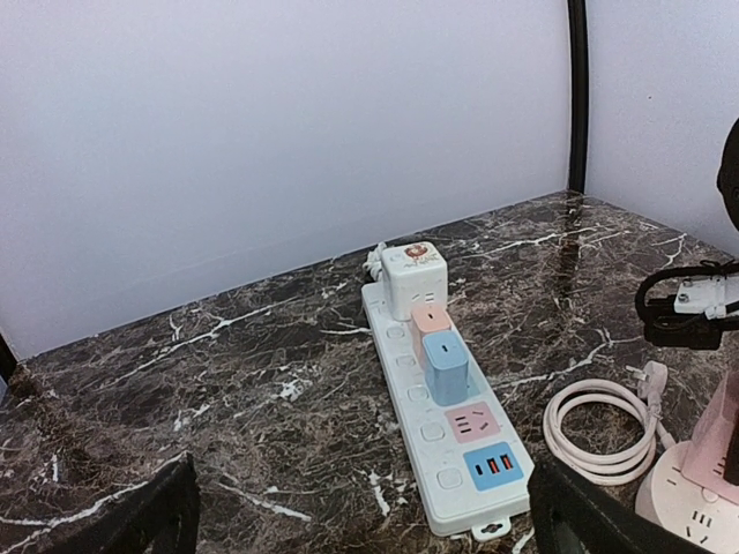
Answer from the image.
straight-line distance the spot at pixel [587, 444] to the spot at pixel [439, 248] (inches):
15.0
the spot at pixel [337, 83] distance from viewpoint (inches):
21.0
the spot at pixel [439, 248] observed depth (inches):
23.4
the spot at pixel [439, 80] distance from viewpoint (inches):
23.5
distance the spot at pixel [439, 80] to the spot at pixel [555, 488] (inches):
25.6
